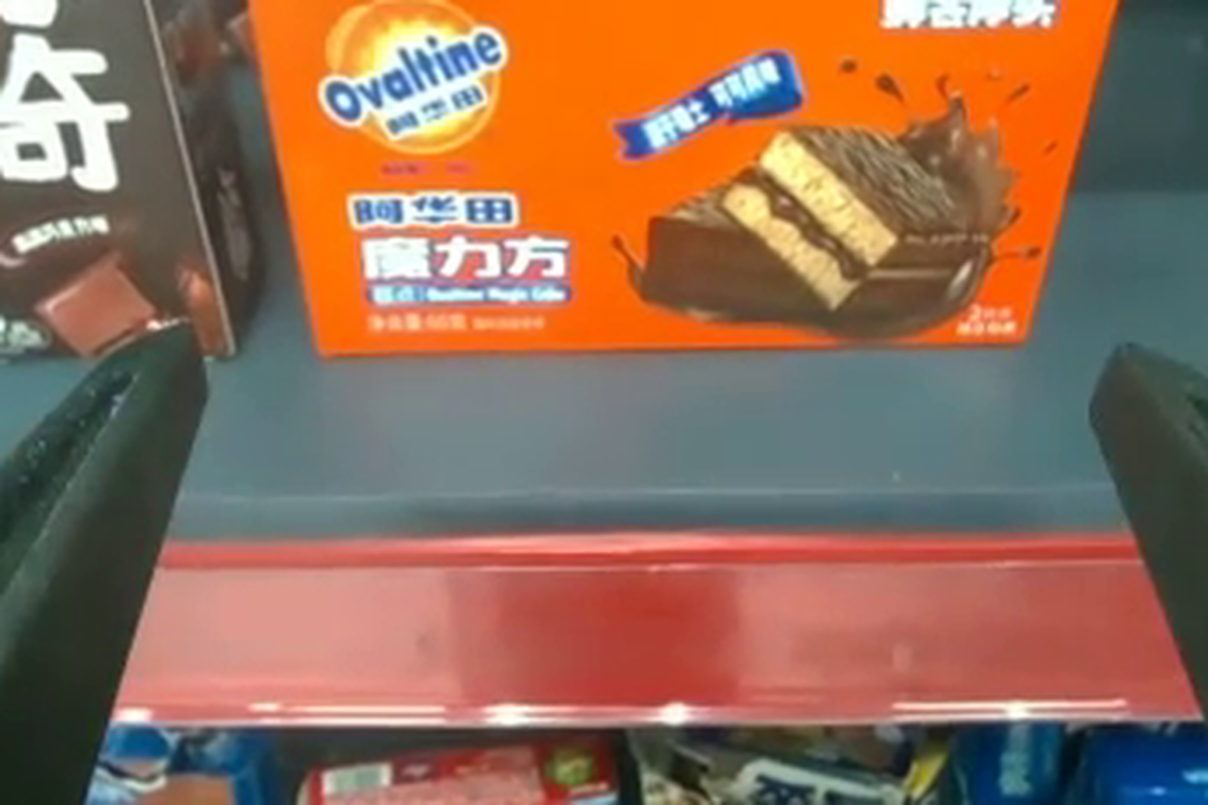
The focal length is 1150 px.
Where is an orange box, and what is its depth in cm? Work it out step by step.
Position in the image: (677, 110)
Edges: (275, 125), (1087, 103)
Span in the image = √((1087 - 275)² + (125 - 103)²) = 812 px
Actual span ≈ 17.2 cm
Depth = focal length · actual span / span in the image = 1150 · 17.2 / 812 = 24.4 cm
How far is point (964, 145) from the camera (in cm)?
24.3
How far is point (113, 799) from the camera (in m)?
0.568
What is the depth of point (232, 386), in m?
0.276
